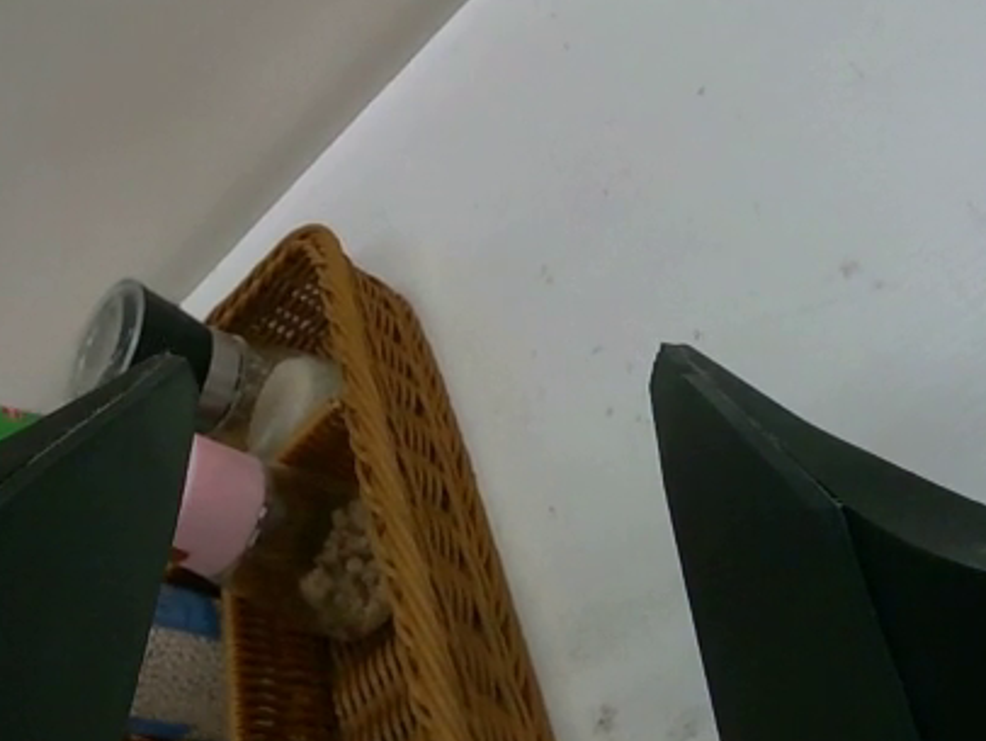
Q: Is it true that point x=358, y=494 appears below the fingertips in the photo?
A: Yes.
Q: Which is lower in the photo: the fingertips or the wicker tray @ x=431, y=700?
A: The wicker tray @ x=431, y=700.
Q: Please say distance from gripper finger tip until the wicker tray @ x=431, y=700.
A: Approx. 0.182 m.
